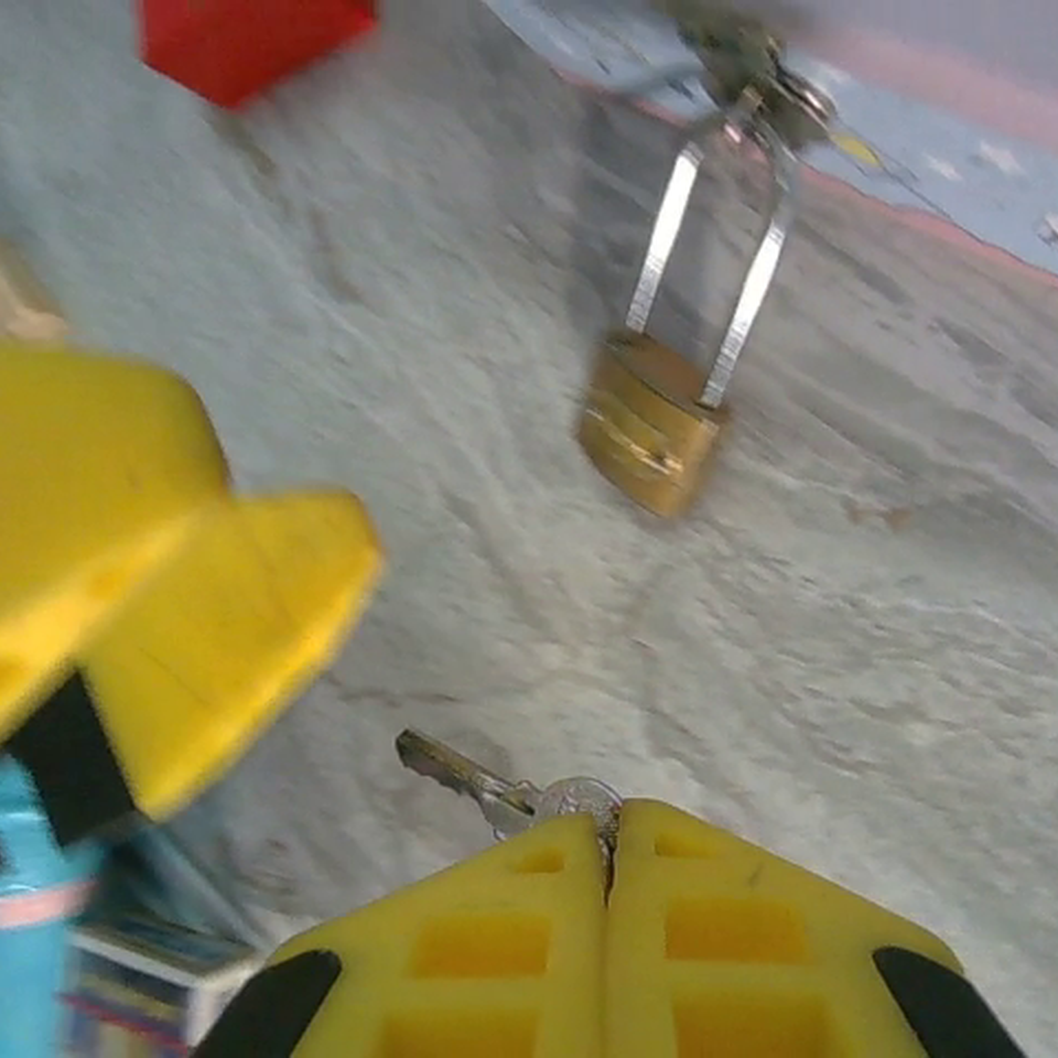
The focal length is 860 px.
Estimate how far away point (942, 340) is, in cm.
15.3
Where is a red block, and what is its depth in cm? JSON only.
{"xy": [228, 49], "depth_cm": 22.7}
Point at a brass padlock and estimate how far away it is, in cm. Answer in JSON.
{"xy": [653, 417], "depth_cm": 15.8}
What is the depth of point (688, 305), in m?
0.178
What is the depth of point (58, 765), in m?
0.149
